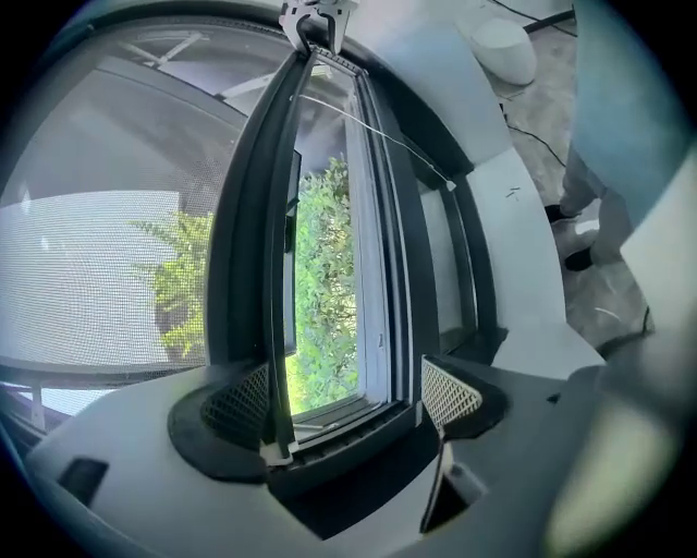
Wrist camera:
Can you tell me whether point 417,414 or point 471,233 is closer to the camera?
Point 417,414, I think.
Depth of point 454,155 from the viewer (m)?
The camera is 0.554m from point 454,155.
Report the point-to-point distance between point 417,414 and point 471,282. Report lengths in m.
Around 0.639m, point to point.
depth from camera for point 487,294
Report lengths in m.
0.558m from the camera.
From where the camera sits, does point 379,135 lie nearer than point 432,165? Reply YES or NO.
YES
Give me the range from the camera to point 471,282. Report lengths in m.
Point 471,282 sits about 0.596m away.
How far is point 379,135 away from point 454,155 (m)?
Close to 0.641m.
